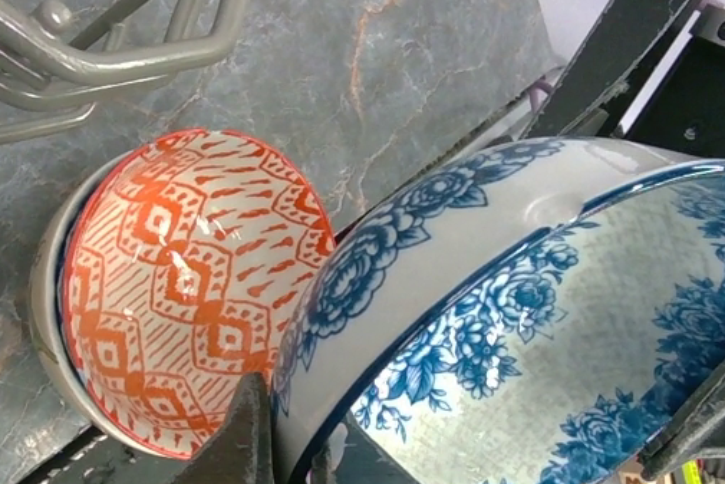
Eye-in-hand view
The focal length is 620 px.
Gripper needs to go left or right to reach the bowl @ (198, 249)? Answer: left
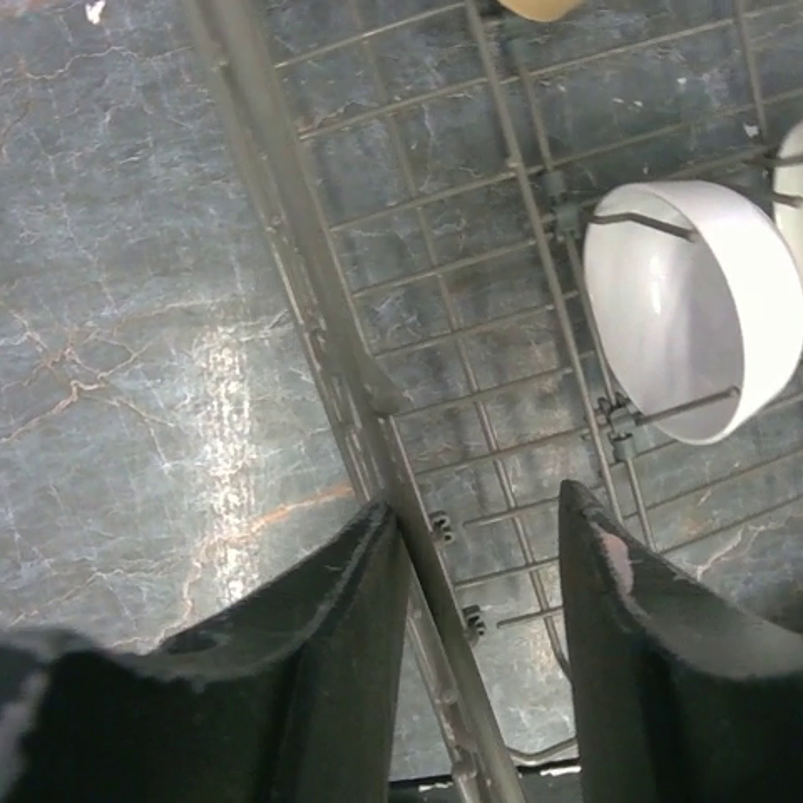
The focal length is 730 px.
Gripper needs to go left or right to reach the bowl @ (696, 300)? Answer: right
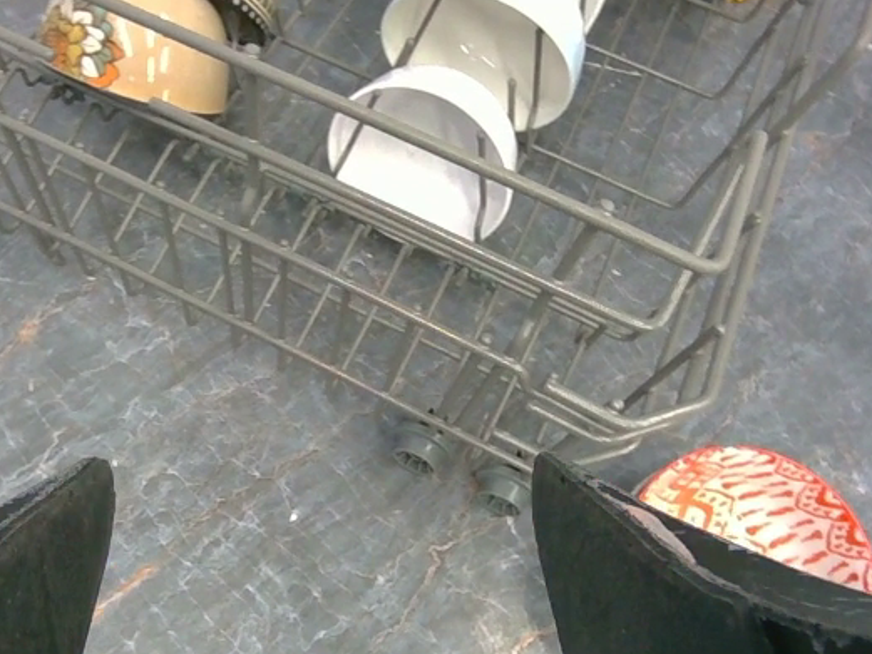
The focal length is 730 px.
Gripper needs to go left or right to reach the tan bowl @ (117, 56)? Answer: left
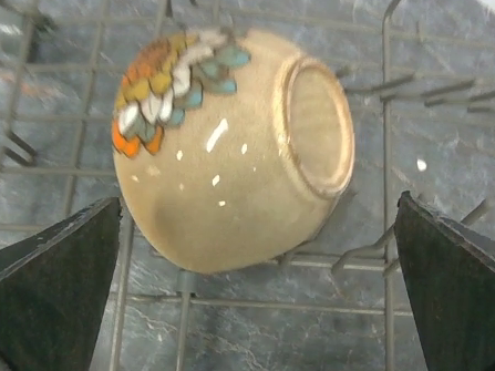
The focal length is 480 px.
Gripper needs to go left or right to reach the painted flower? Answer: left
